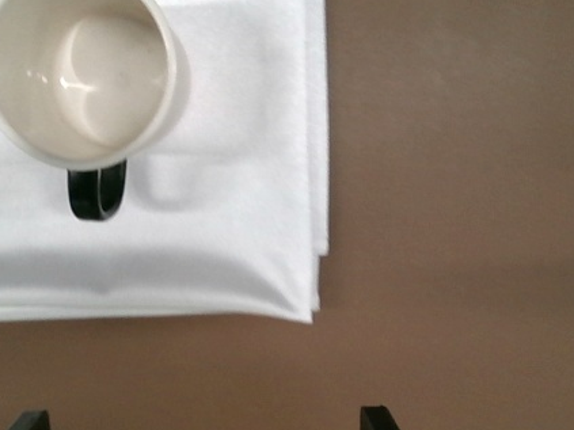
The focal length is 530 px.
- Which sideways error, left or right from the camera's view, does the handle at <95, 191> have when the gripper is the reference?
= left
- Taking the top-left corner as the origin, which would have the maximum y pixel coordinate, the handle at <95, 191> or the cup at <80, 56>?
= the handle
